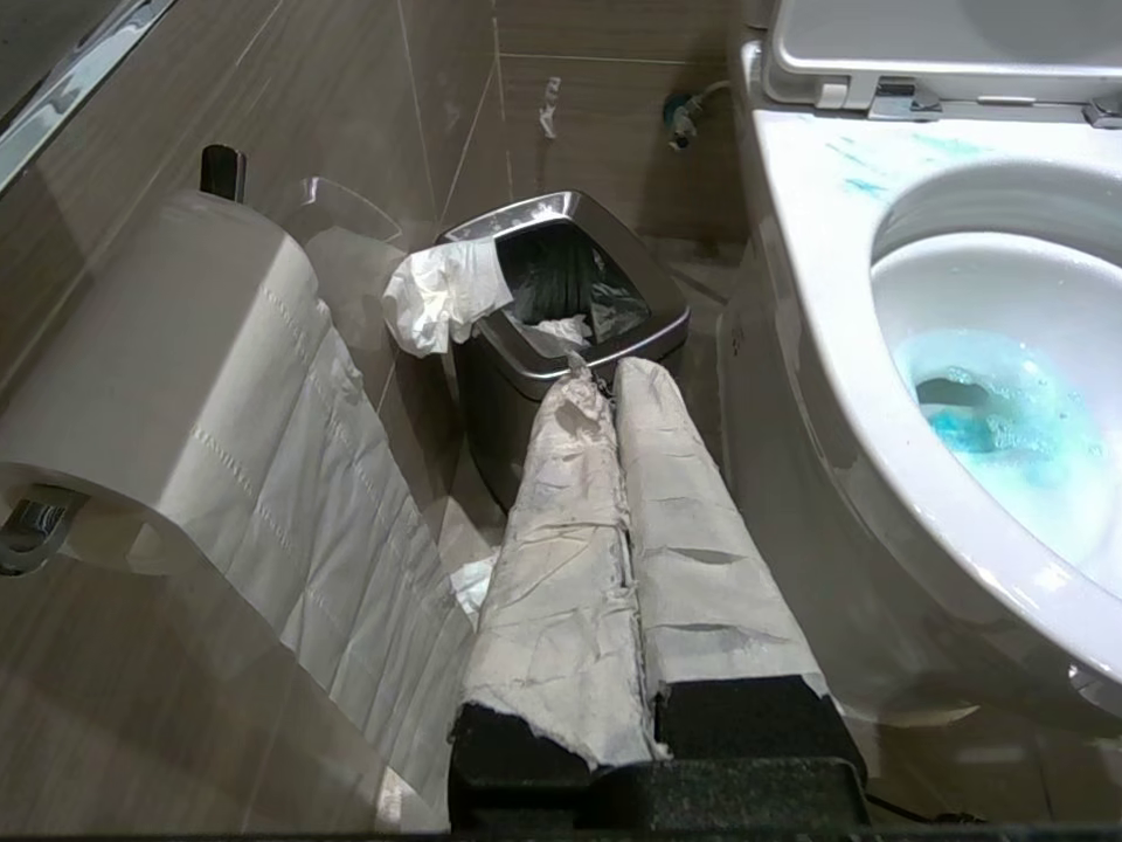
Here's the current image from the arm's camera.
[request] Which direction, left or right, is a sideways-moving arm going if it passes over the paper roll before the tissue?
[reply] right
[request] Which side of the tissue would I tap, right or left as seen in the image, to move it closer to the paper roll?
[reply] right
